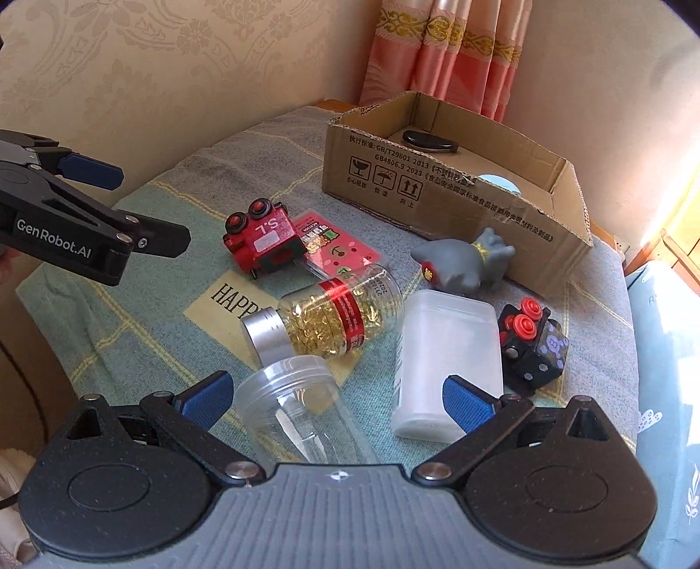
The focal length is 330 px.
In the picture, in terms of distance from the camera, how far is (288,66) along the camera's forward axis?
0.40m

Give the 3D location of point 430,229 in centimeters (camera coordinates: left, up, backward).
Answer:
(-8.1, 6.5, -28.1)

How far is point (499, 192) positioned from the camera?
8.77 inches

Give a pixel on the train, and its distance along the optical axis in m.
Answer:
(262, 238), 0.223 m

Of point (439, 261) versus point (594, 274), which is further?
point (594, 274)

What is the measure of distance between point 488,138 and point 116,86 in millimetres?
478

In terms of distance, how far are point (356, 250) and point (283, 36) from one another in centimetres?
36.6

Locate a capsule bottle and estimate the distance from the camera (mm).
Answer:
[332,315], 179 mm

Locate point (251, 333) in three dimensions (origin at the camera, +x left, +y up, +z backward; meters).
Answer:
(0.047, -0.017, -0.166)

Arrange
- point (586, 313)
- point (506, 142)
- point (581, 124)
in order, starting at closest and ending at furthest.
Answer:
1. point (586, 313)
2. point (506, 142)
3. point (581, 124)

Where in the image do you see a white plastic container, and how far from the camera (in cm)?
[446,359], 17.2 cm

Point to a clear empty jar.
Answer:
[298, 407]

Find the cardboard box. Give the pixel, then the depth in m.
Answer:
[437, 193], 0.254 m

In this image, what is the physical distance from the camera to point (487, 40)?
0.48 meters

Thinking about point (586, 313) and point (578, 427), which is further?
point (586, 313)

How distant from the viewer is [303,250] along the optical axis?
0.24 meters

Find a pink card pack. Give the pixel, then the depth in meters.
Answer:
(336, 251), 0.255 meters

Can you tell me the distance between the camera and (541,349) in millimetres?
184

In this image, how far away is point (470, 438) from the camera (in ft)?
0.22

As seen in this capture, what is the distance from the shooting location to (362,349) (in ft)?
0.71

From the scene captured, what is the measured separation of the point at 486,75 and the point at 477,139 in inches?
13.02

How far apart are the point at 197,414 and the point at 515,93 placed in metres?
1.18

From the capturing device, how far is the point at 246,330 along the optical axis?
16.9 centimetres
